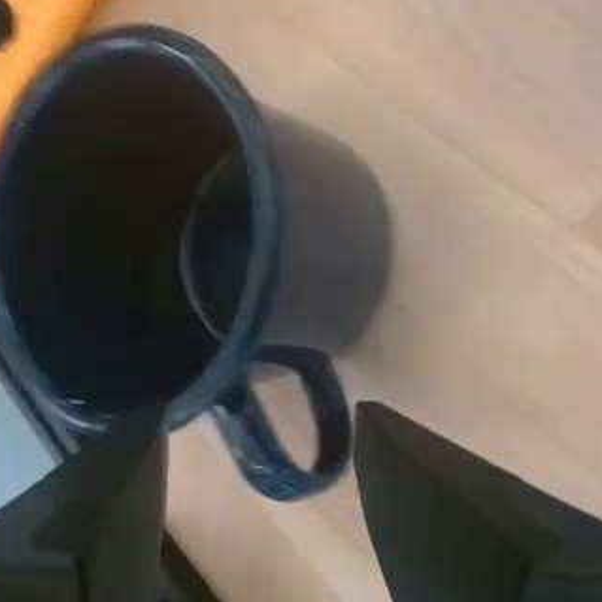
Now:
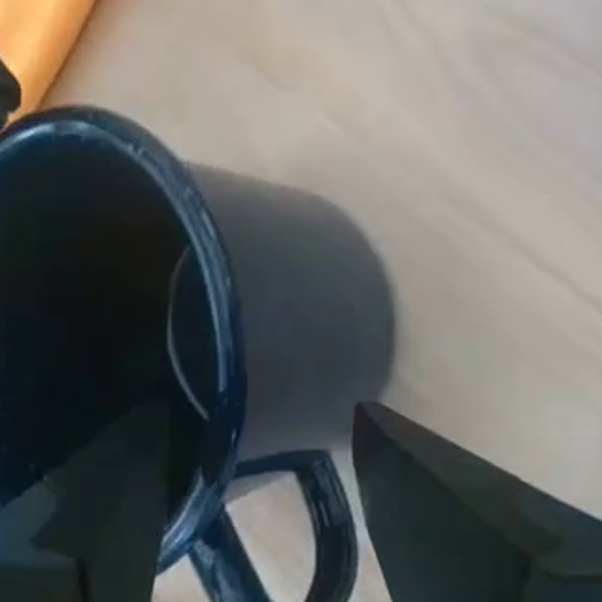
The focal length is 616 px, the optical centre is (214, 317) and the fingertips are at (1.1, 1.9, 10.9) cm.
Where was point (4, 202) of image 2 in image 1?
[70, 110]
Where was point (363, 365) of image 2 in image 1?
[363, 287]
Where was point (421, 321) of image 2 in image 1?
[416, 245]
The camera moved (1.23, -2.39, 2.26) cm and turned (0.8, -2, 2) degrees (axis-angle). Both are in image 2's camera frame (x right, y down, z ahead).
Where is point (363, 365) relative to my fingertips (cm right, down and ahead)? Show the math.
Same point in image 1: (363, 287)
Lens distortion: small
Corrected for the turn = (363, 287) rotated by (-0.8, 2, -2) degrees = (385, 290)
Shift in y = 290 - 365 = -75 px
Pixels from centre = 290 - 317 = -27 px
Depth = (focal length × move down - pixels from centre × move ahead) / shift = (616 × (-2.39) - (-27) × 2.26) / (-75) = (-1472.24 - (-61.02)) / (-75) = -1411.22 / (-75) = 18.8 cm
Right of the camera = (x - centre x) × depth / focal length = (363 - 214) × 18.8 / 616 = 4.5 cm
Down from the camera = (y - centre y) × depth / focal length = (365 - 317) × 18.8 / 616 = 1.5 cm
From the fingertips = (right, down, depth) - fingertips = (4.5, 1.5, 18.8) - (1.1, 1.9, 10.9) = (3.4, -0.4, 7.9) cm
Between the fingers? no
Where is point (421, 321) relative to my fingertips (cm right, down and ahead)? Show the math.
Same point in image 1: (416, 245)
Lens distortion: small
Corrected for the turn = (416, 245) rotated by (-0.8, 2, -2) degrees = (437, 245)
Shift in y = 245 - 321 = -76 px
Pixels from centre = 245 - 317 = -72 px
Depth = (focal length × move down - pixels from centre × move ahead) / shift = (616 × (-2.39) - (-72) × 2.26) / (-76) = (-1472.24 - (-162.72)) / (-76) = -1309.52 / (-76) = 17.2 cm
Right of the camera = (x - centre x) × depth / focal length = (421 - 214) × 17.2 / 616 = 5.8 cm
Down from the camera = (y - centre y) × depth / focal length = (321 - 317) × 17.2 / 616 = 0.1 cm
From the fingertips = (right, down, depth) - fingertips = (5.8, 0.1, 17.2) - (1.1, 1.9, 10.9) = (4.7, -1.8, 6.3) cm
Between the fingers? no
